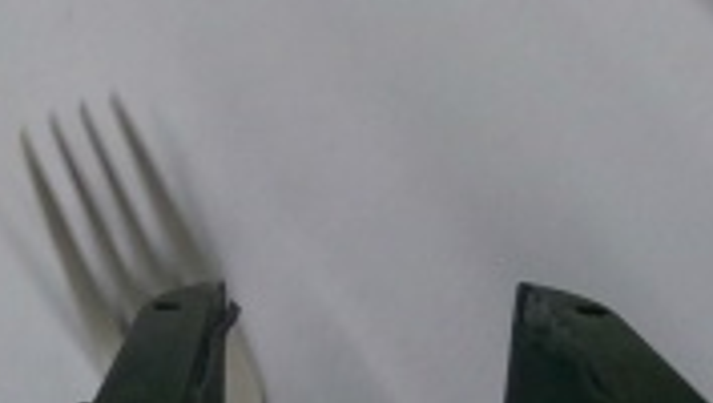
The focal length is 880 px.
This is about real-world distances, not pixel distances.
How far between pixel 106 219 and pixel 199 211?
17mm

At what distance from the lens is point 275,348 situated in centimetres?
15.0

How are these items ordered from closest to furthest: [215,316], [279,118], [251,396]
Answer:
[215,316]
[251,396]
[279,118]

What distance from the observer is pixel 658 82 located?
0.590 ft

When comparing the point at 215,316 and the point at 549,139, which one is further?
the point at 549,139

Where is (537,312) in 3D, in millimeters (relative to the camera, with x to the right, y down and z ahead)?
(20, 12, 97)

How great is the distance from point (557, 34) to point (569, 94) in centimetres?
1.4

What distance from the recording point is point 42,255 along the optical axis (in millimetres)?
154

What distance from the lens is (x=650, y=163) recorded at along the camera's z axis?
6.76 inches

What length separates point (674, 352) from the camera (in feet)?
0.510

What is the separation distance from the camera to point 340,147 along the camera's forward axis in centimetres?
16.8

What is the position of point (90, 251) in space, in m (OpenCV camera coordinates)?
(-0.048, 0.009, 0.155)

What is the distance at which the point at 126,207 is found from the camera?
0.159 meters

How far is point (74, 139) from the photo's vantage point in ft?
0.539

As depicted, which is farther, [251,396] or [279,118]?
[279,118]

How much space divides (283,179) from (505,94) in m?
0.047

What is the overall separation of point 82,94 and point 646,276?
11.1 centimetres

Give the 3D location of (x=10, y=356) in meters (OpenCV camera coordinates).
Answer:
(-0.060, 0.027, 0.145)

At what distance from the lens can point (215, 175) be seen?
163mm

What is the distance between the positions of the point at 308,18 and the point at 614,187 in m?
0.068

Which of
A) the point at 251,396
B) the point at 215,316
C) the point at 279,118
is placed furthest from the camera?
the point at 279,118

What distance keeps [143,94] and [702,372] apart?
0.114 m
